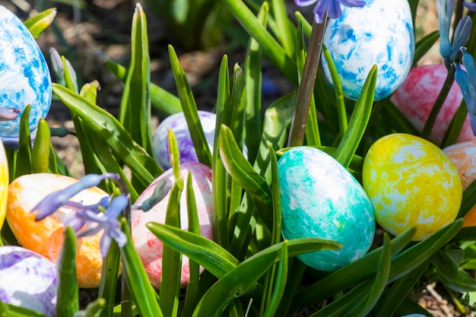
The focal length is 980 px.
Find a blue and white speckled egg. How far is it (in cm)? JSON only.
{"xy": [325, 206], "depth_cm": 41.6}
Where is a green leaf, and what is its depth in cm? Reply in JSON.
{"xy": [138, 85], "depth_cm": 51.4}
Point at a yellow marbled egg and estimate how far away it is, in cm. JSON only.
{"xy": [411, 185], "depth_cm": 43.2}
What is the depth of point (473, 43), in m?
0.519
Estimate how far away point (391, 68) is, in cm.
47.2
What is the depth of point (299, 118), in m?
0.444
